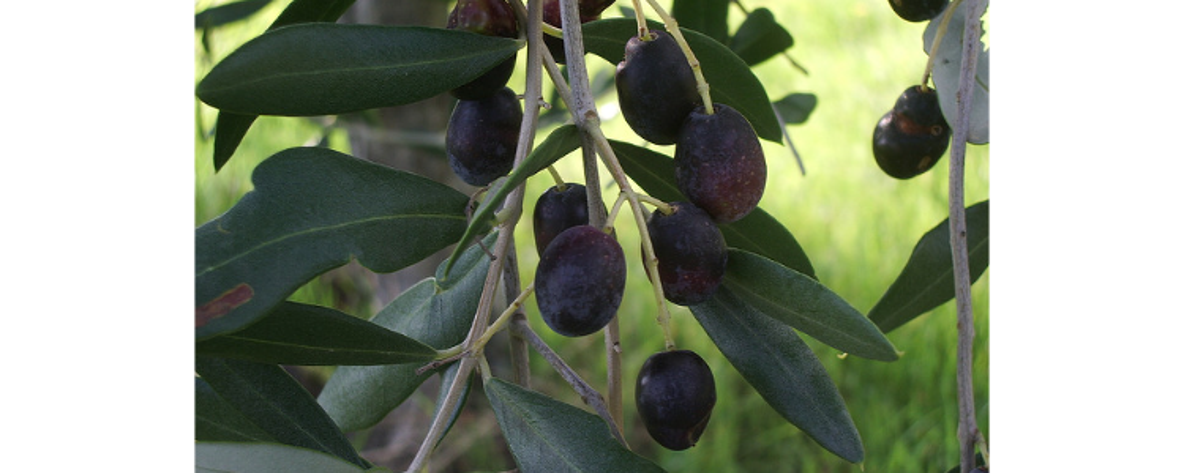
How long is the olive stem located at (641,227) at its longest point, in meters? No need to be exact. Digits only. 0.04
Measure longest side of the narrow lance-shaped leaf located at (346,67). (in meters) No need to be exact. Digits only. 0.06
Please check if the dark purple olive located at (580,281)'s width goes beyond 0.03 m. no
